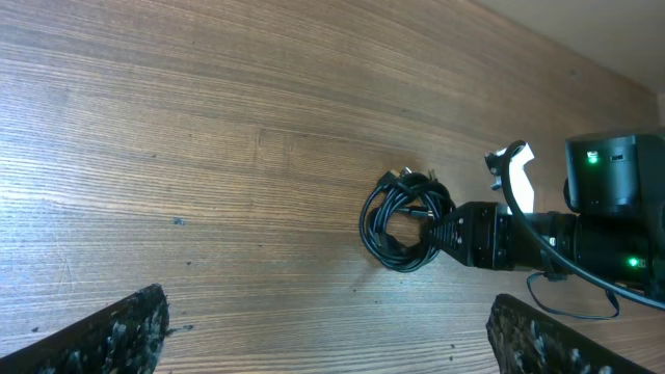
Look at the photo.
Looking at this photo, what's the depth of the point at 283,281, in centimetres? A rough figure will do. 34
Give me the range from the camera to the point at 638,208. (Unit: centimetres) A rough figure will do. 23
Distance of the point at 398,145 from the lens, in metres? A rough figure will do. 0.43
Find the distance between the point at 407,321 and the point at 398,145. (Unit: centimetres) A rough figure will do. 21
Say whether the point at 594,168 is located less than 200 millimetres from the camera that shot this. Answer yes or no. No.
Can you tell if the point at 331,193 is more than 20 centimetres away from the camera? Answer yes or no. Yes.
